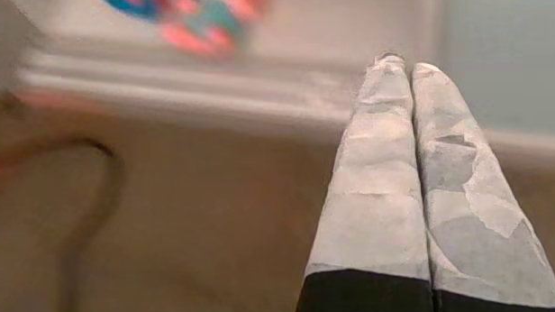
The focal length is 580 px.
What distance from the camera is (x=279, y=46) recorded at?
0.969 metres

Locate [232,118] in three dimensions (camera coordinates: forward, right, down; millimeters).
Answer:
(977, -71, -63)

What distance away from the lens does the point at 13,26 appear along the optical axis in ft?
3.334

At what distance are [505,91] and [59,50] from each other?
2.521 ft

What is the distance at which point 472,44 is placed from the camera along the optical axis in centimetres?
63.7

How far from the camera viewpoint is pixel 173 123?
3.417ft

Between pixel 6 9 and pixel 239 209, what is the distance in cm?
50.3

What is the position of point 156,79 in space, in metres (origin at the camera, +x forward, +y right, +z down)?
(1.002, -0.198, -0.129)

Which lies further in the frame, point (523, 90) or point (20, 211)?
point (20, 211)

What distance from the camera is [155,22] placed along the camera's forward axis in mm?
1037

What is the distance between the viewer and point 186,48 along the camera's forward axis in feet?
3.087

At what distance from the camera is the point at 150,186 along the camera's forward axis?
1.000 metres

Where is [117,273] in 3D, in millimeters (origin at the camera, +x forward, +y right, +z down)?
(947, -240, 178)

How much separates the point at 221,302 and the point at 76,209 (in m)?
0.299

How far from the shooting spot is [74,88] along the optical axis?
3.402 ft

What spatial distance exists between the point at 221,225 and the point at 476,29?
514 mm

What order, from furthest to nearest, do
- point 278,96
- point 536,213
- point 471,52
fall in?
point 278,96 → point 536,213 → point 471,52

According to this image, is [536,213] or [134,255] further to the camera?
[134,255]

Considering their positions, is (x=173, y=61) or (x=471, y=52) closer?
(x=471, y=52)

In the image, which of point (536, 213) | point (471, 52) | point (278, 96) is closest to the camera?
point (471, 52)

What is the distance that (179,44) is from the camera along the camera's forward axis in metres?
0.937

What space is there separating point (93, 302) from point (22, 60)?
43.4cm

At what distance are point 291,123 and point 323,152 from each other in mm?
74
